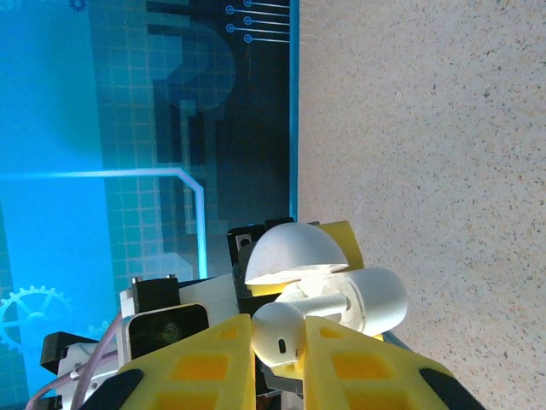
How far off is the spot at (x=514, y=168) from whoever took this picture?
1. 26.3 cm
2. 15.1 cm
1. 26.3 cm
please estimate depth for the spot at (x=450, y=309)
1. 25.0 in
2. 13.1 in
2. 13.1 in
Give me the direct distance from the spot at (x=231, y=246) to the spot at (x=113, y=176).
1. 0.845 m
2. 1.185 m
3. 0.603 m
3. 0.603 m
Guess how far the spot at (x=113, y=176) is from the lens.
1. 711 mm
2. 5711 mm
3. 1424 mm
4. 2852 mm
1. 711 mm
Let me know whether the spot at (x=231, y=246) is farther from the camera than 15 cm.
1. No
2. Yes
2. Yes
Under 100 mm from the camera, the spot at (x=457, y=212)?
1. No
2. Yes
1. No
